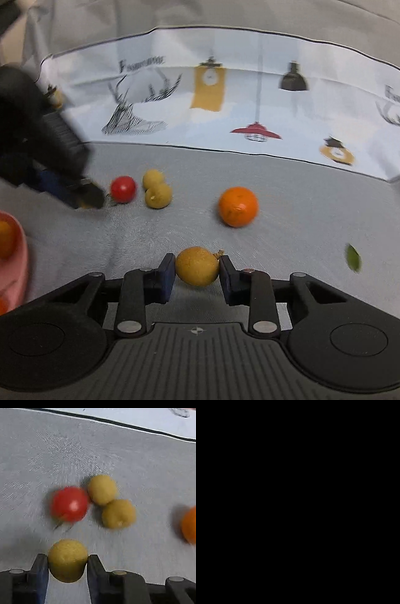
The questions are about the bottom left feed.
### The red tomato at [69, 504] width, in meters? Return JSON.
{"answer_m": 0.031}

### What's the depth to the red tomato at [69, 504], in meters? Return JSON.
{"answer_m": 0.208}

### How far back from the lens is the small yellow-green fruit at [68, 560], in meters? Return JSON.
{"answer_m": 0.134}

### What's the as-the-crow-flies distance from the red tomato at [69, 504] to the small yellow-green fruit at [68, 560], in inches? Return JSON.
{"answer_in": 3.1}

